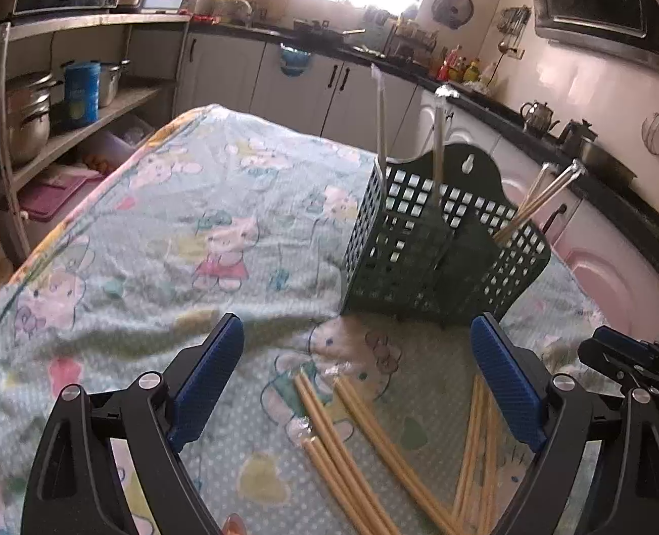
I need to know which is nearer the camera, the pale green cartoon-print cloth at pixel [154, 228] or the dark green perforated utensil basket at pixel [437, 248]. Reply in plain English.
The dark green perforated utensil basket is the nearer one.
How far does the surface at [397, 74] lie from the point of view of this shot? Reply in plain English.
It's roughly 136.1 centimeters from the lens.
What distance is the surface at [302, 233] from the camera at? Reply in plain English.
34.9 centimeters, roughly.
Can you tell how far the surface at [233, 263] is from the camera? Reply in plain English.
Maybe 28.5 centimeters.
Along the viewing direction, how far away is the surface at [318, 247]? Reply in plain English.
Approximately 33.6 centimeters.
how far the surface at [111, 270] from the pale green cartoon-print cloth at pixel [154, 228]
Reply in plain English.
It's about 7.2 centimeters.
